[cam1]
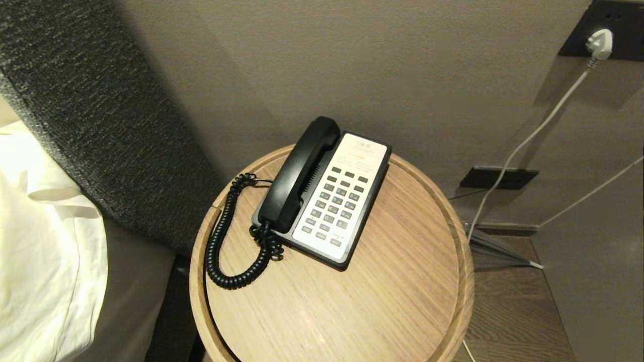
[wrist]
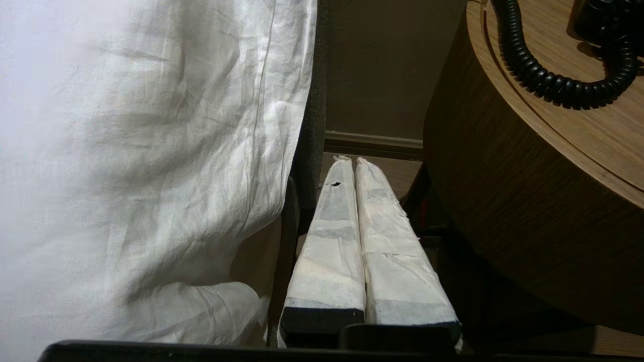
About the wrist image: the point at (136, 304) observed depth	14.9 cm
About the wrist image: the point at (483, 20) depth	27.9 cm
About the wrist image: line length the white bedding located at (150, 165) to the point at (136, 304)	6.5 cm
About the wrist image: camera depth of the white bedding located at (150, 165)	16.2 cm
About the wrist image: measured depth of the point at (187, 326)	17.3 cm
